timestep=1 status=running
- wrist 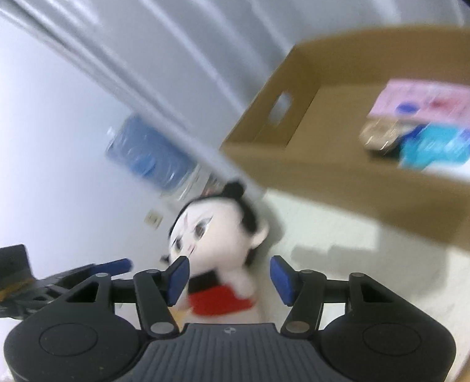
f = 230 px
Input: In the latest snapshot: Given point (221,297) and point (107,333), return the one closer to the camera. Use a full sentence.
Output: Between point (221,297) and point (107,333), the one that comes first in depth is point (107,333).
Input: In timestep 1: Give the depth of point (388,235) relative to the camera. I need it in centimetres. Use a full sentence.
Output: The estimated depth of point (388,235) from the camera is 20.7 centimetres.
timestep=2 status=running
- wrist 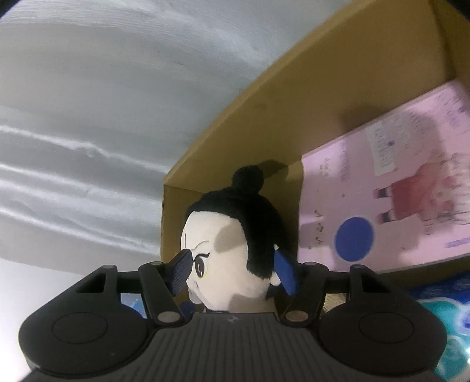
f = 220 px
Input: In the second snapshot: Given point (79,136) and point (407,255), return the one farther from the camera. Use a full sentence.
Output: Seen from the camera, of point (79,136) and point (407,255) the further one is point (79,136).
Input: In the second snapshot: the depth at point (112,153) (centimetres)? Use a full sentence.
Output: Point (112,153) appears at a camera distance of 28.0 centimetres.
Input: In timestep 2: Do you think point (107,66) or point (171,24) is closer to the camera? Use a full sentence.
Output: Weighing point (107,66) against point (171,24) for camera distance, the nearer is point (171,24).
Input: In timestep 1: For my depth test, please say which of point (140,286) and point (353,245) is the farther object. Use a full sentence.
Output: As for point (140,286) and point (353,245), the farther away is point (353,245).
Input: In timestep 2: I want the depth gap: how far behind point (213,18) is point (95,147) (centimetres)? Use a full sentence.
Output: The depth of point (95,147) minus the depth of point (213,18) comes out to 12.3 centimetres.
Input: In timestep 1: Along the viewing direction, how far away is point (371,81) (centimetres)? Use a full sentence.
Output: Point (371,81) has a depth from the camera of 31.5 centimetres.
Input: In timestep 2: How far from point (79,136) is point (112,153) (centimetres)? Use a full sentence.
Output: The real-world distance between point (112,153) and point (79,136) is approximately 6.1 centimetres.
